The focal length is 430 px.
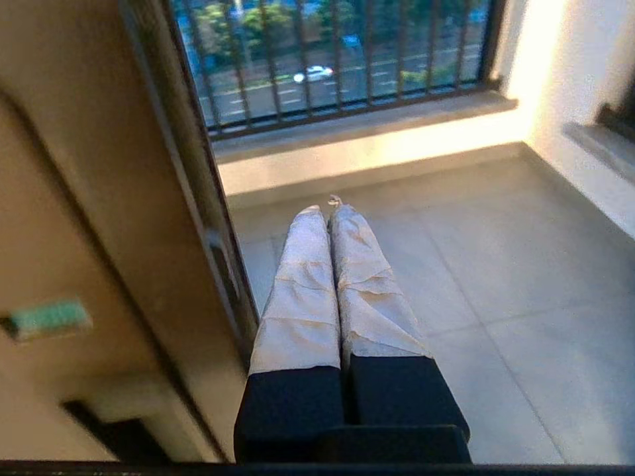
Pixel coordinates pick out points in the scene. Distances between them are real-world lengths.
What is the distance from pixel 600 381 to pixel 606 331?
0.187 m

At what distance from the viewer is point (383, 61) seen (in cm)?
180.4

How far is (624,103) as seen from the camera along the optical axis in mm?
1619

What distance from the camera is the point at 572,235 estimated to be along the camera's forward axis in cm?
166.3

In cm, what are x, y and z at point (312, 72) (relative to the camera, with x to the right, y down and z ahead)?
(-2.6, -66.8, 175.2)

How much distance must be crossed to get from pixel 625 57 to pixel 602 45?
0.269 feet

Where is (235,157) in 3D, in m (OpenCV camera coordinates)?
(-0.334, -0.324, 1.722)

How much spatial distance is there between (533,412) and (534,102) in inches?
52.04

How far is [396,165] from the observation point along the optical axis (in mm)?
1958

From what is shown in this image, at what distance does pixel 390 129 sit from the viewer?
1828mm

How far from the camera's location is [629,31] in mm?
1464

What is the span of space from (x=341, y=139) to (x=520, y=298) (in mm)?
898

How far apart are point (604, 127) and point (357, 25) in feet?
3.259

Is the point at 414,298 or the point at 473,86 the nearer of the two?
the point at 414,298

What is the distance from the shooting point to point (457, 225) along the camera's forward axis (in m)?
1.732

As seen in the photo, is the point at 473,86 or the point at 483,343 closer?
the point at 483,343

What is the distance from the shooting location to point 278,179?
72.84 inches

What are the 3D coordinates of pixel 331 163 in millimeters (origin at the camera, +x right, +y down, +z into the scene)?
(54, -319, 1863)

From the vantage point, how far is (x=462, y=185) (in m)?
1.910

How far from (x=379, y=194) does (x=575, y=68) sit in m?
0.849
